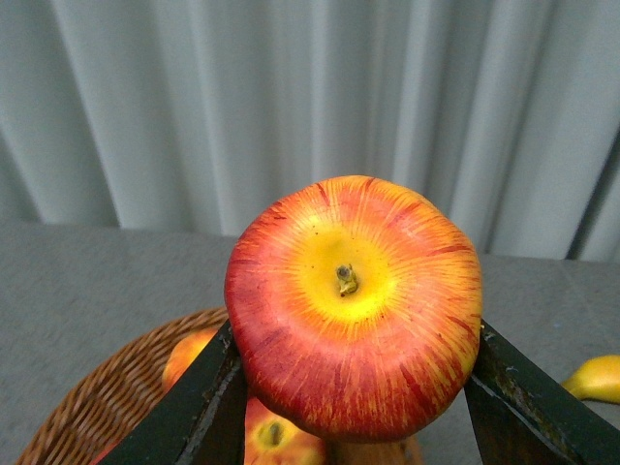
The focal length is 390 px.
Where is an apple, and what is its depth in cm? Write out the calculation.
Position in the image: (354, 283)
Endpoints: (353, 175), (353, 441)
Span in pixels = 441 - 175 = 266 px
Physical span ~ 6.0 cm
Depth = focal length * physical span / span in pixels = 390 * 6.0 / 266 = 8.8 cm
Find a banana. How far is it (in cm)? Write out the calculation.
Position in the image: (595, 382)
Endpoints: (590, 358), (590, 399)
Span in pixels = 399 - 358 = 41 px
Physical span ~ 3.4 cm
Depth = focal length * physical span / span in pixels = 390 * 3.4 / 41 = 32.3 cm
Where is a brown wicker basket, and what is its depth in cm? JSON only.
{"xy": [108, 402], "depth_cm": 28.3}
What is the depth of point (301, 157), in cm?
52.3
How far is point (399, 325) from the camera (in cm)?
7.9
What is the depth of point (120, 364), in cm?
29.5
